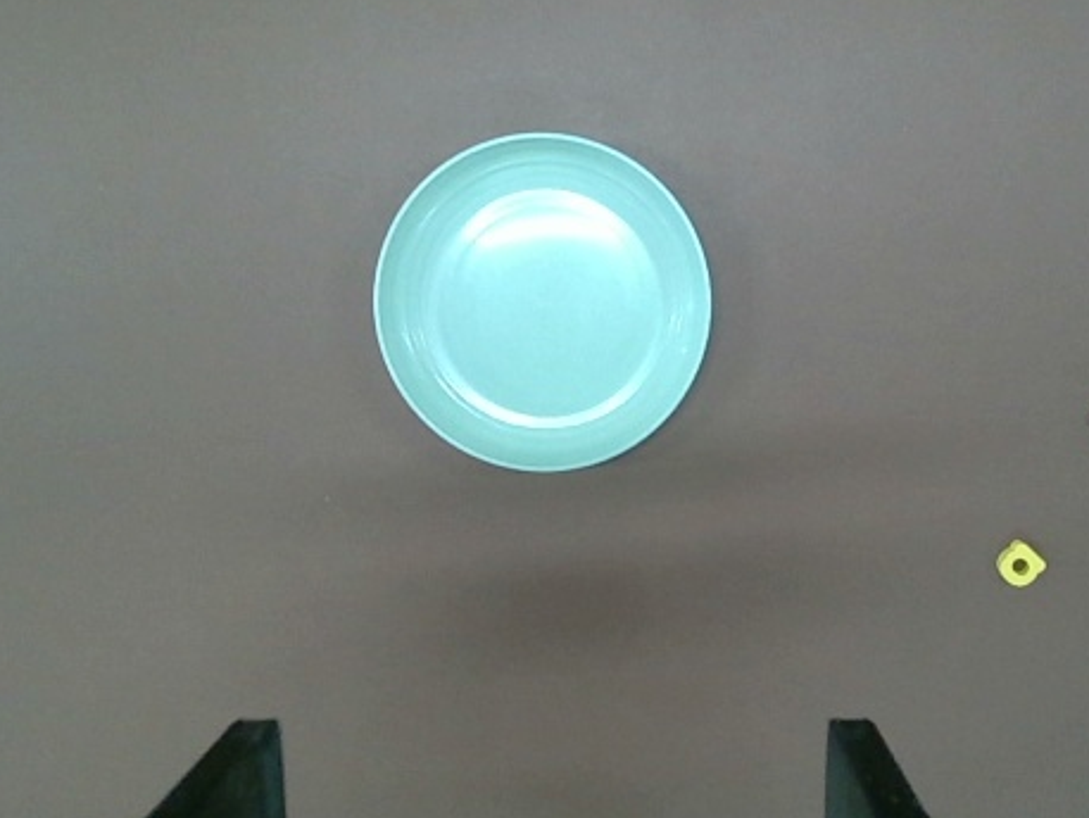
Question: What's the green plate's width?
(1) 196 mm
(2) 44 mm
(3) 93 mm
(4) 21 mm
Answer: (1)

